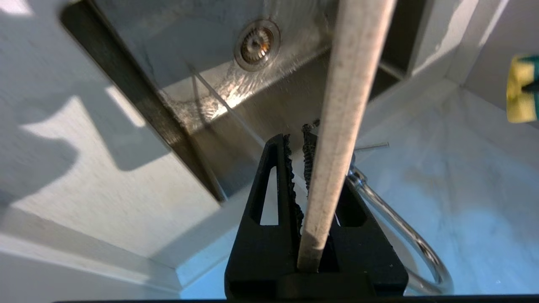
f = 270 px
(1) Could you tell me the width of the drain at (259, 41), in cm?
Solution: I'd estimate 12.3 centimetres.
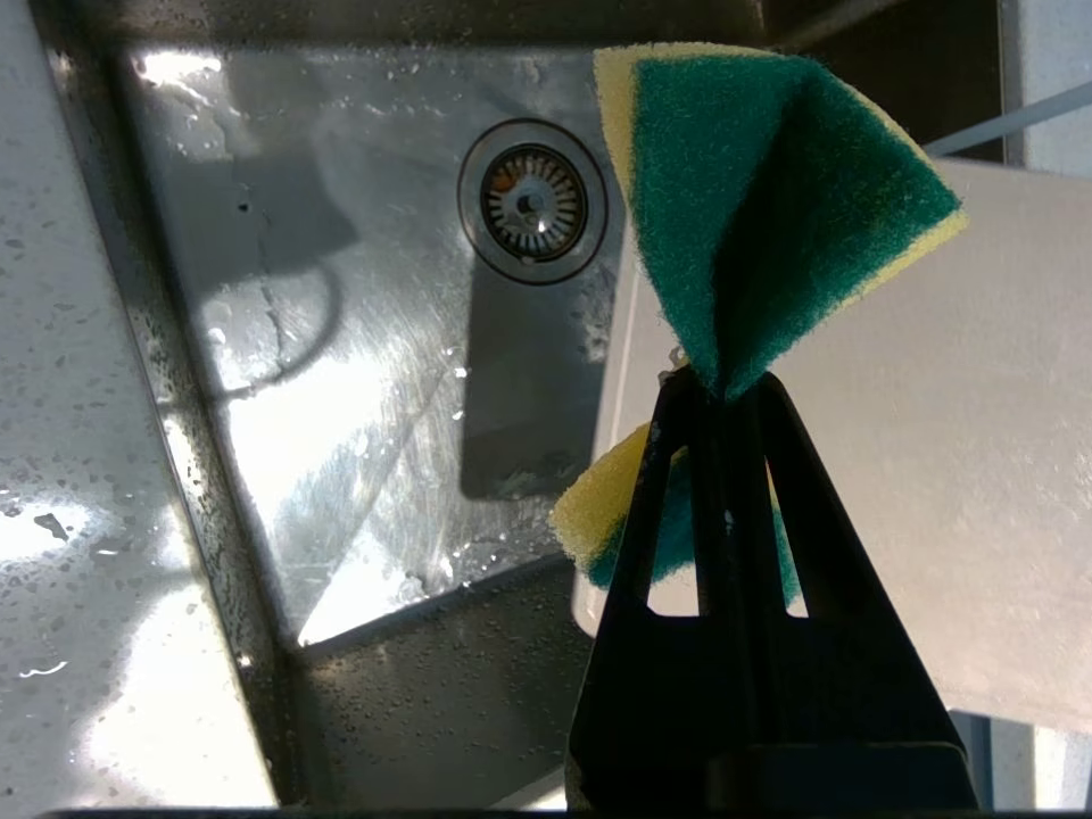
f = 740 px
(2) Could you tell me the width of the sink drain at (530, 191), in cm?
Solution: I'd estimate 10.6 centimetres.
